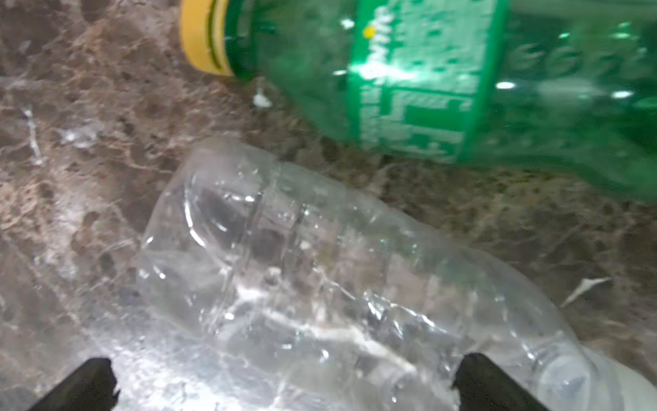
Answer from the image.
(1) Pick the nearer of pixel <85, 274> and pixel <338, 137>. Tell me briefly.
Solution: Pixel <338, 137> is nearer.
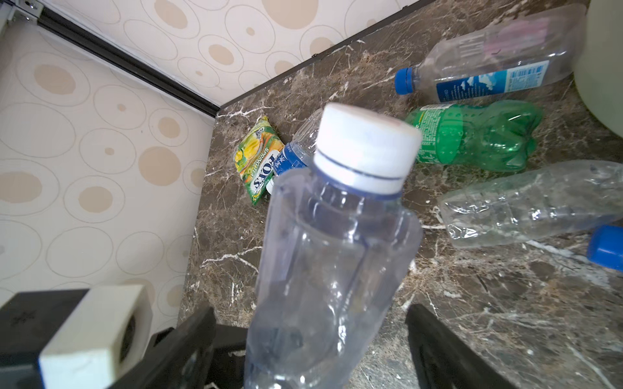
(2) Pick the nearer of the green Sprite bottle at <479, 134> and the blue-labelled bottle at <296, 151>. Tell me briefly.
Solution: The green Sprite bottle is nearer.
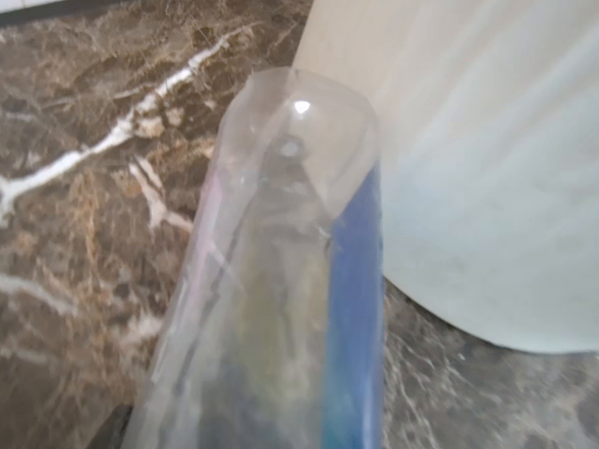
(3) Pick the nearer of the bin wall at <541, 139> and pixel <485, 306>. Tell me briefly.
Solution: The bin wall at <541, 139> is nearer.
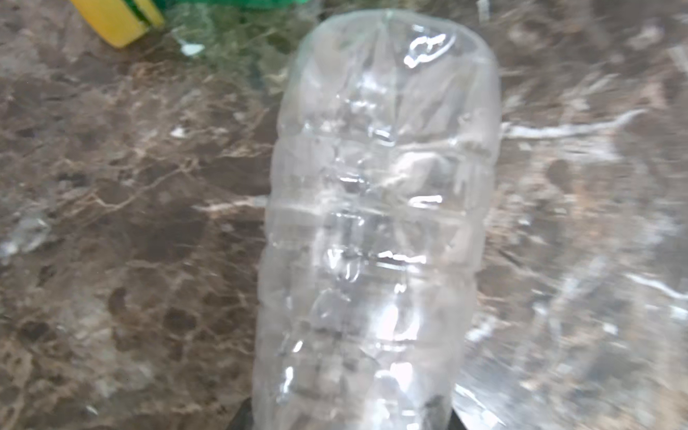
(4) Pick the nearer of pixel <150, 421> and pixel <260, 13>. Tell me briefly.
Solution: Pixel <150, 421> is nearer.
